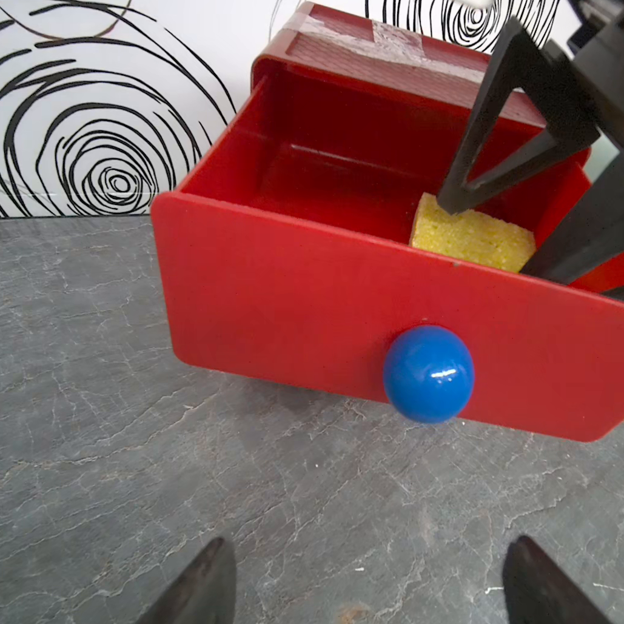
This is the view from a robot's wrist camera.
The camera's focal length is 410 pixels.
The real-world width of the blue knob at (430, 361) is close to 2.9 cm.
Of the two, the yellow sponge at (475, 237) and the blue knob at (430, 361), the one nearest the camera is the blue knob.
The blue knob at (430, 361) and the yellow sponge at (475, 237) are 12.2 cm apart.
